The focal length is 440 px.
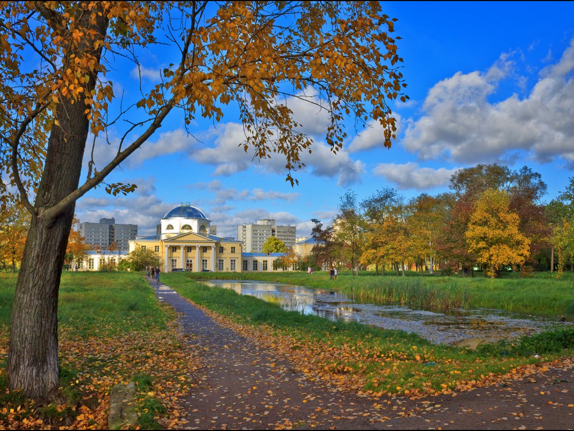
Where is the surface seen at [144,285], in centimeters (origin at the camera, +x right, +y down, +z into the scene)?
(-1031, 510, 3156)

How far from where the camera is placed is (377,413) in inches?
215

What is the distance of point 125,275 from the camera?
4353 cm

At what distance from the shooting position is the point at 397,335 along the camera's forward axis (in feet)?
38.5

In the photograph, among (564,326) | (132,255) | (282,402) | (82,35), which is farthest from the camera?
(132,255)

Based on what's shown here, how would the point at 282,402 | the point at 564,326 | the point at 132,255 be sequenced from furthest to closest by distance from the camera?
the point at 132,255 → the point at 564,326 → the point at 282,402

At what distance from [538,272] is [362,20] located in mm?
37339

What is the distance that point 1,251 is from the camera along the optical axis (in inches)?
973

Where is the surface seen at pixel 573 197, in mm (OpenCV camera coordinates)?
(9545, -598, 14978)

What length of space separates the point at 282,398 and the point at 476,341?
5.80 m

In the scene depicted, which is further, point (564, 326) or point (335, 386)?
point (564, 326)

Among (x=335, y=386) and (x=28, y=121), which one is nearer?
(x=28, y=121)

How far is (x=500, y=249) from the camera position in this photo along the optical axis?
3132 cm

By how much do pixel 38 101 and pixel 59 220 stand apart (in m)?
1.65

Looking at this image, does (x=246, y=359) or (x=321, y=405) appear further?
(x=246, y=359)

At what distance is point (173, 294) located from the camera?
89.8 ft

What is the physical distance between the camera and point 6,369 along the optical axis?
18.9ft

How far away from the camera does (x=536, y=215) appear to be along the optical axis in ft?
115

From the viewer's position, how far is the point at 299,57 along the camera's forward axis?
623 centimetres

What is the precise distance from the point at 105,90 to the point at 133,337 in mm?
7383

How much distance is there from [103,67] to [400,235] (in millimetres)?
37993

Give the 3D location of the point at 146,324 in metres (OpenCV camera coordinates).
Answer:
(-4.20, 3.24, 13.02)

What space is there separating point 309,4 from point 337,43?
1.31 meters
